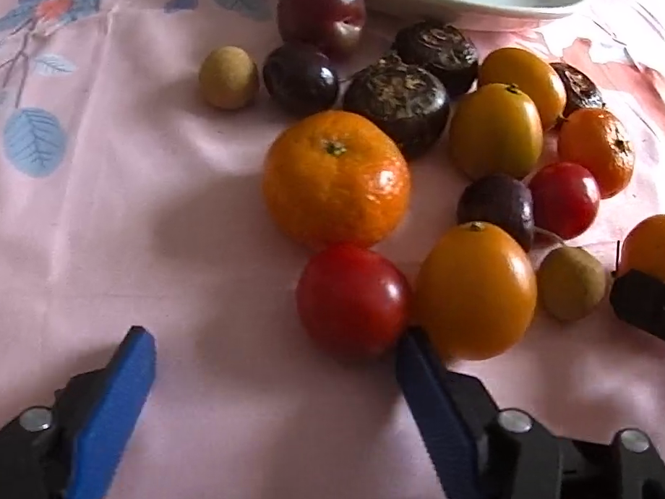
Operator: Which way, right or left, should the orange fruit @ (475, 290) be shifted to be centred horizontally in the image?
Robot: left
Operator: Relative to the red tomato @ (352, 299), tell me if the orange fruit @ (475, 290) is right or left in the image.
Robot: right
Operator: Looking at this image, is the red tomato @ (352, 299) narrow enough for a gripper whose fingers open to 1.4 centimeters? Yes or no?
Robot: No
